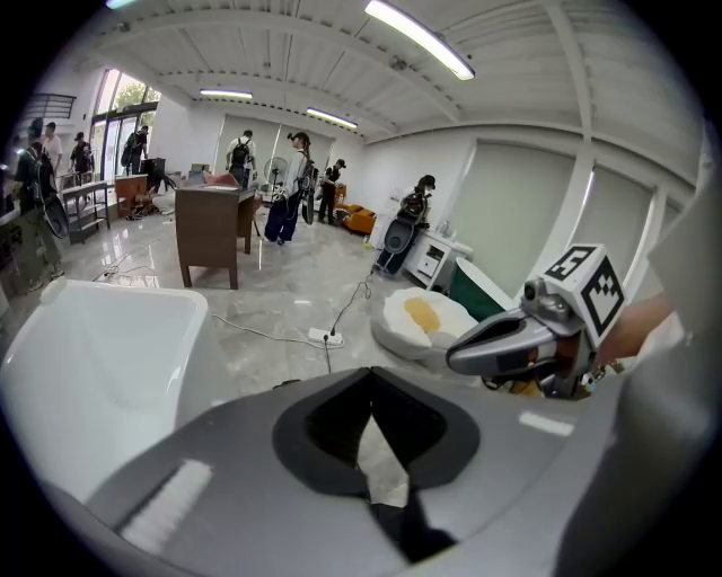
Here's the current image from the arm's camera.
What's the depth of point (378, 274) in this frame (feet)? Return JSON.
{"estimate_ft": 7.7}

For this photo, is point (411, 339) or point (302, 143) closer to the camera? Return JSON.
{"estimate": "point (411, 339)"}

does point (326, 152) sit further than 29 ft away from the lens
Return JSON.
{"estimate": false}

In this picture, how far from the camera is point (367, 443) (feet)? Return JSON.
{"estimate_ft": 2.0}

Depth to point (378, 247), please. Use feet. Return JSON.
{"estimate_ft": 11.1}

